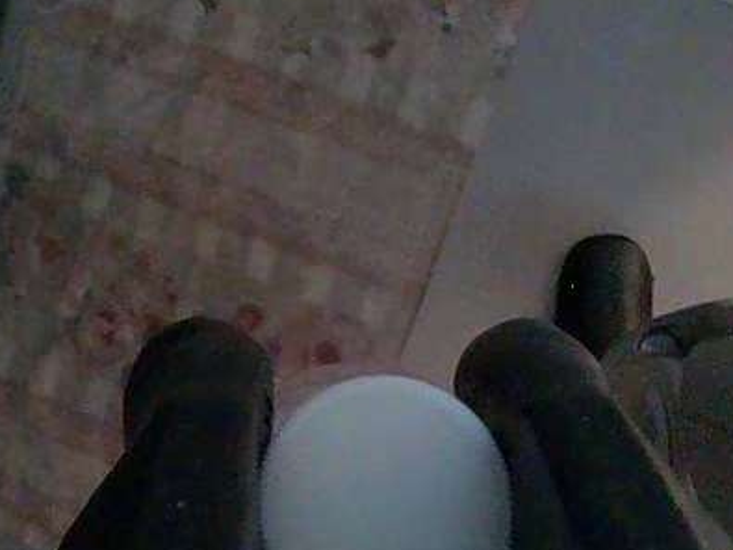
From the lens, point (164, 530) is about 5.9 cm away.
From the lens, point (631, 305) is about 58.9 cm away.
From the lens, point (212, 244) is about 65.0 cm away.
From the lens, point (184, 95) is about 63.5 cm away.
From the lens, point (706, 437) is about 24.5 cm away.
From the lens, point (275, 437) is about 8.1 cm away.
